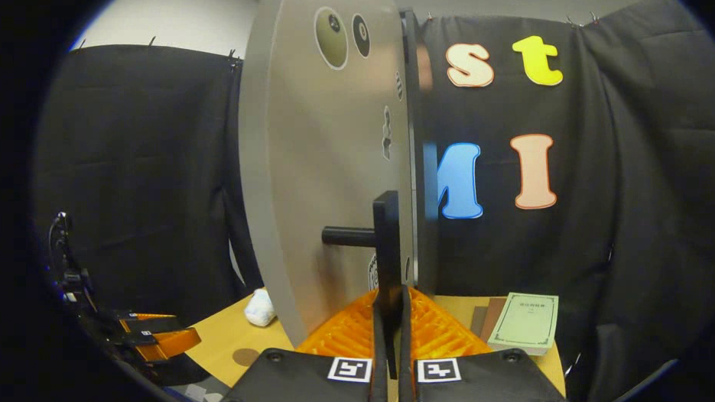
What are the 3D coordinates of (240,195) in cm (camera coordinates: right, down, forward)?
(-59.5, -2.5, 113.4)

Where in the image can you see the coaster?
(245, 357)

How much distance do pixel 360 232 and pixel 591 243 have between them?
102.2 cm

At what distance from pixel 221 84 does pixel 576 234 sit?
6.357ft

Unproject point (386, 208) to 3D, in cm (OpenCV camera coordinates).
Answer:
(1.3, 0.4, 10.7)

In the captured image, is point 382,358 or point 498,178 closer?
point 382,358

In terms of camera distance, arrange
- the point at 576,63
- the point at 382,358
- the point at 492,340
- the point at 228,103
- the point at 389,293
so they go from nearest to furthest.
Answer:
the point at 382,358
the point at 389,293
the point at 492,340
the point at 576,63
the point at 228,103

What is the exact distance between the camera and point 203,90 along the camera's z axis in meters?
1.003

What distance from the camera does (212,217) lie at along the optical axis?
1148 millimetres

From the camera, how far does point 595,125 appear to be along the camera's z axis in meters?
0.544

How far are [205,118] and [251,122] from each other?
1338 mm

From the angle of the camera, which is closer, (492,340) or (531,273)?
(492,340)

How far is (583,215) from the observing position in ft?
2.055

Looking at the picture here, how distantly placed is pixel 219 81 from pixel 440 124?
1248mm

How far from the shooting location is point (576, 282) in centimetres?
63.6

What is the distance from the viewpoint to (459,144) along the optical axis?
811mm

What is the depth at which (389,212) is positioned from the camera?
10.9 centimetres

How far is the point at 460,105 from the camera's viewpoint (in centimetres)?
78.9
